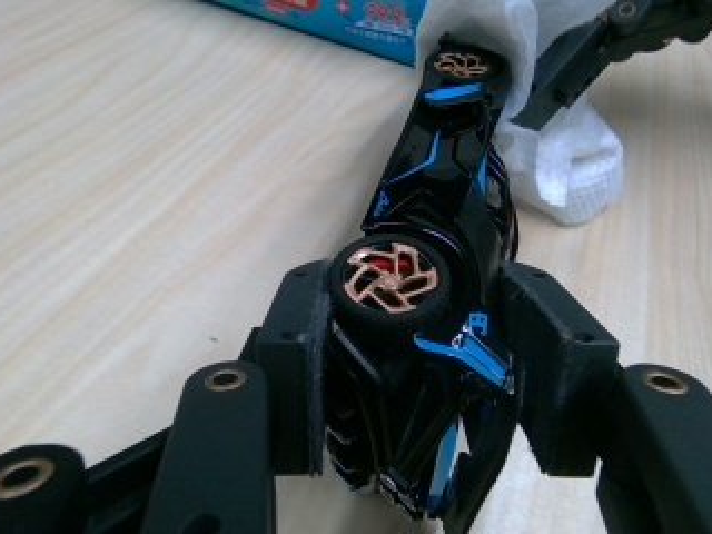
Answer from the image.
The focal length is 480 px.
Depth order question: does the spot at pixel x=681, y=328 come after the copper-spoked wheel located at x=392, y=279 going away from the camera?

yes

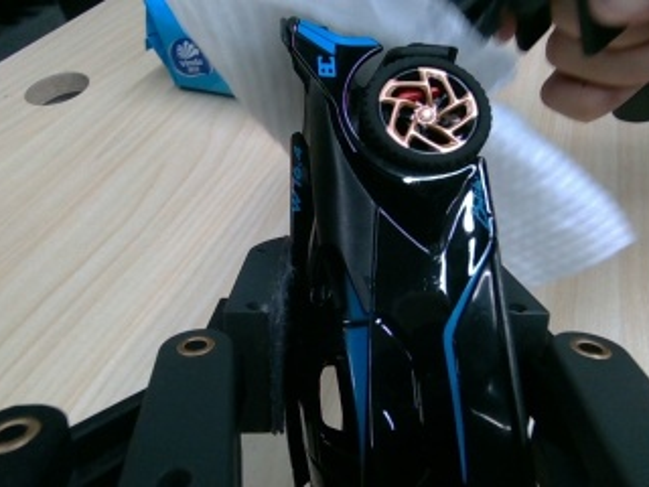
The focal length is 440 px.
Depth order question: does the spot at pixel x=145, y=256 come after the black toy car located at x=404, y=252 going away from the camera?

yes

